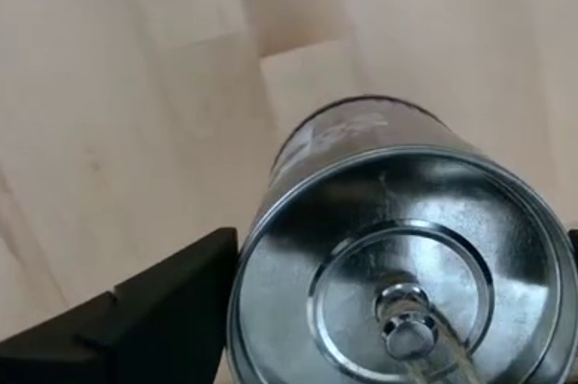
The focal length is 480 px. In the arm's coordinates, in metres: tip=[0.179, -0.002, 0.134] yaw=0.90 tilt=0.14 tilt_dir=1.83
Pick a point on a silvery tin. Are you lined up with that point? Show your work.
Silvery tin: at (399, 307)
Spot straight below the gripper: (409, 255)
Offset right in the image ≈ -0.004 m
Offset up in the image ≈ -0.003 m
Image right, in the arm's axes = (cos(yaw), sin(yaw)) = (cos(0.90), sin(0.90)) = (0.622, 0.783)
Image up, in the arm's axes = (-sin(yaw), cos(yaw)) = (-0.783, 0.622)
Move = offset right · image right + offset up · image up = -0.004 · (0.622, 0.783) + (-0.003) · (-0.783, 0.622) = (0.000, -0.005) m
Goal = tip + move = (0.179, -0.002) + (0.000, -0.005) = (0.179, -0.007) m
Length of the move = √(0.000² + (-0.005)²) = 0.005 m
Lined up (within 0.02 m)? 0.005 < 0.02, so yes
